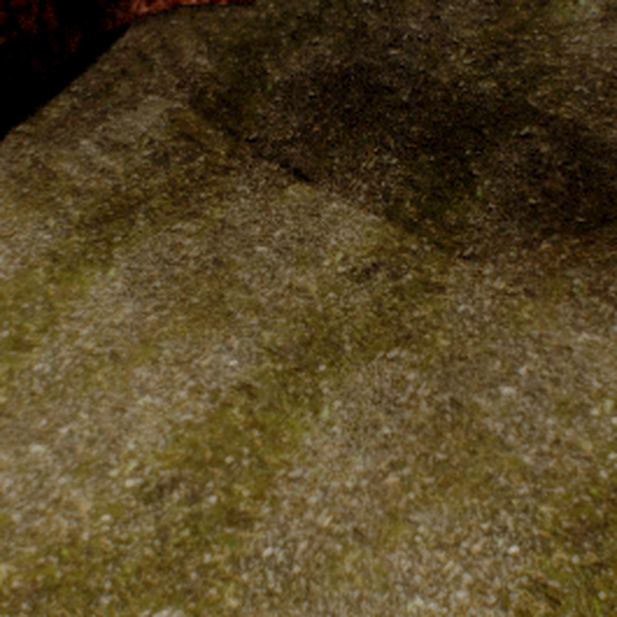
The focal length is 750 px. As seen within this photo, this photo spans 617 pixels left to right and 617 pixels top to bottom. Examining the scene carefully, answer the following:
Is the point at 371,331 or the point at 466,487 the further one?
the point at 371,331

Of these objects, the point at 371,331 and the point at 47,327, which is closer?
the point at 371,331

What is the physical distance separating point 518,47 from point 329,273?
387 centimetres

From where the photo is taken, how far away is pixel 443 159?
28.0 ft

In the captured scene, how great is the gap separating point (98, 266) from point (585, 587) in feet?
19.5

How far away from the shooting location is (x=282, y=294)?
26.5 feet

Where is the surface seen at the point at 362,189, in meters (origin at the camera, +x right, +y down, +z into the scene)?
(0.66, -1.44, 8.71)

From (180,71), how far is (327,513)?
650 cm

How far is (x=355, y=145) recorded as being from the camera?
8.98 m

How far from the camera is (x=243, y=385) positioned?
7.41 m

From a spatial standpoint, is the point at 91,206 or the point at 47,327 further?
the point at 91,206

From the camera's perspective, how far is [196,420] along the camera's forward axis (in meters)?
7.19

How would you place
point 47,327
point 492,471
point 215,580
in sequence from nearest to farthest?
point 215,580 → point 492,471 → point 47,327

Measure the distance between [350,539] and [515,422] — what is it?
71.3 inches

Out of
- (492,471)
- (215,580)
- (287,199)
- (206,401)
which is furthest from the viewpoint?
(287,199)

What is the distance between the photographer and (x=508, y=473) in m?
6.49

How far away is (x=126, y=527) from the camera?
6.48 meters

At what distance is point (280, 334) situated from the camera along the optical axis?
7756 millimetres

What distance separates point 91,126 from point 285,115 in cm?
268

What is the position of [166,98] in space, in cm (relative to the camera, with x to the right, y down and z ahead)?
(-189, -286, 996)

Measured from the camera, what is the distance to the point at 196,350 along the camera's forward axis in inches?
306

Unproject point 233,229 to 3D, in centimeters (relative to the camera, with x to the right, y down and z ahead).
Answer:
(-84, -96, 871)

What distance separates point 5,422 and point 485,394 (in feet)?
14.7
